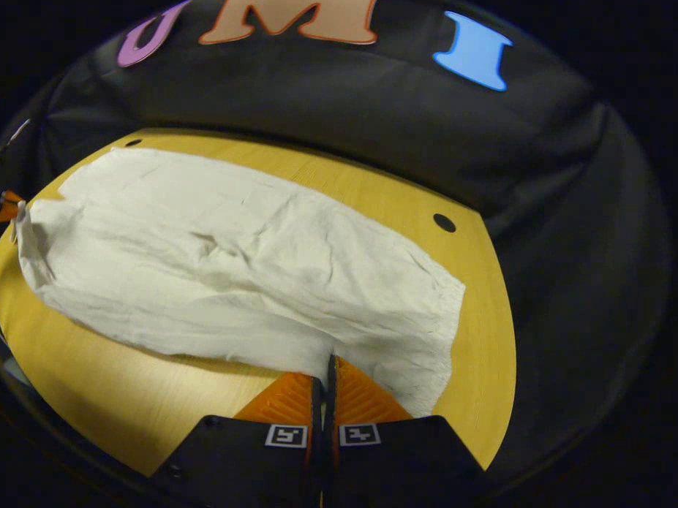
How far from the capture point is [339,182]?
361mm

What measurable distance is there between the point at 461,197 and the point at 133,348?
1.851 feet

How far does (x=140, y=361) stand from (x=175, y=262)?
0.121m

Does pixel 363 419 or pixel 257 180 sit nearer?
pixel 363 419

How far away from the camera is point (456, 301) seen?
260 millimetres

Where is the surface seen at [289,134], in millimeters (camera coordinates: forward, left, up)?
(384, 90, 262)

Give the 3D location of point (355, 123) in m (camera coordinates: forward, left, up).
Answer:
(0.335, -0.031, 0.251)

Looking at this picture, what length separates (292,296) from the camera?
0.210 m

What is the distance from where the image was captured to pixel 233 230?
24.3 centimetres

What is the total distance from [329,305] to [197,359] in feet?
0.437

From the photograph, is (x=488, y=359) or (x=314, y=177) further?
(x=314, y=177)

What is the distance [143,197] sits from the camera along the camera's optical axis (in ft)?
0.787

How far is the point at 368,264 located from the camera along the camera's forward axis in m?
0.262

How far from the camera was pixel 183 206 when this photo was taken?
248 mm

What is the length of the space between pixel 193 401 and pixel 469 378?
277 millimetres

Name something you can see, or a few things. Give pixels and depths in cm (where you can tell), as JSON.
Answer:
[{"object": "trousers", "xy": [234, 264], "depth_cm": 21.6}, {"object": "gathered waist", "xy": [450, 322], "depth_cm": 23.6}, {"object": "table", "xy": [103, 388]}]

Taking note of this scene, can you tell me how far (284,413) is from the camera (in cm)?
7.7

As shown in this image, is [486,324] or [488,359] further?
[486,324]
